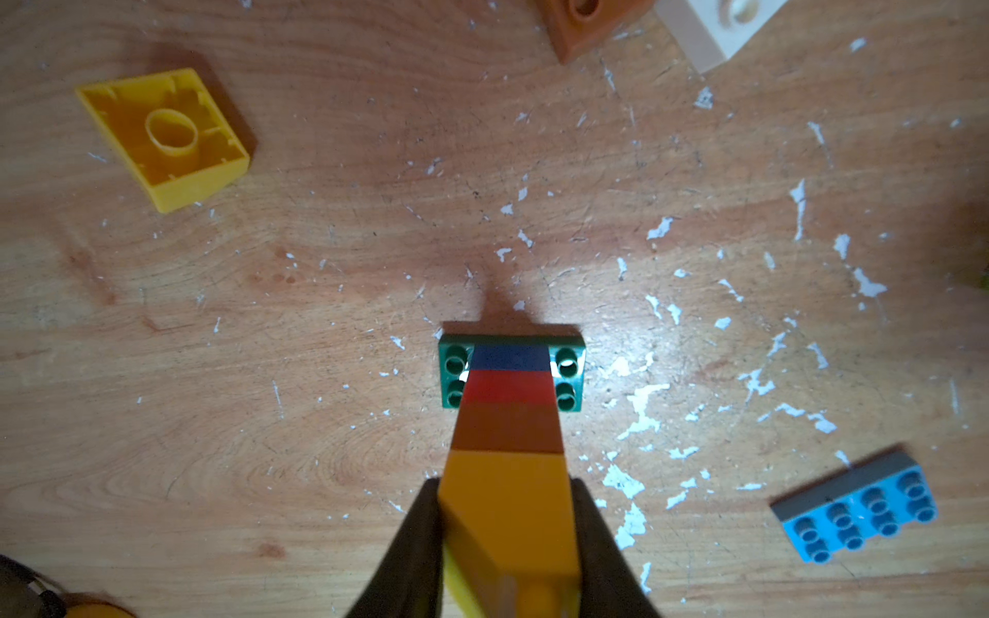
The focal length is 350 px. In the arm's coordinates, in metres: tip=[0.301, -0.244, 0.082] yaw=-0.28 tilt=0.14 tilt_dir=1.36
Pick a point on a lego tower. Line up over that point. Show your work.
Lego tower: pixel (508, 406)
Where the gripper would land: (500, 494)
Error right in the image: about 0.002 m
Error up in the image: about 0.013 m
Image right, in the arm's axes = (cos(yaw), sin(yaw)) = (cos(-0.28), sin(-0.28)) = (0.961, -0.276)
Image up, in the arm's axes = (-sin(yaw), cos(yaw)) = (0.276, 0.961)
Move = error right * image right + error up * image up = 0.002 * (0.961, -0.276) + 0.013 * (0.276, 0.961) = (0.006, 0.012) m
Target = tip + move = (0.301, -0.244) + (0.006, 0.012) = (0.307, -0.232) m
Length of the move = sqrt(0.006^2 + 0.012^2) = 0.013 m
Lined up to begin with (within 0.02 m)? 0.013 < 0.02, so yes
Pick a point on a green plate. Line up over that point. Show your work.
Green plate: pixel (456, 368)
Where the gripper would land: (500, 494)
Error right in the image: about -0.020 m
Error up in the image: about 0.002 m
Image right, in the arm's axes = (cos(yaw), sin(yaw)) = (cos(-0.28), sin(-0.28)) = (0.961, -0.276)
Image up, in the arm's axes = (-sin(yaw), cos(yaw)) = (0.276, 0.961)
Move = error right * image right + error up * image up = -0.020 * (0.961, -0.276) + 0.002 * (0.276, 0.961) = (-0.019, 0.007) m
Target = tip + move = (0.301, -0.244) + (-0.019, 0.007) = (0.282, -0.237) m
Length of the move = sqrt((-0.019)^2 + 0.007^2) = 0.02025 m
Lined up to begin with (within 0.02 m)? 0.02025 >= 0.02, so no
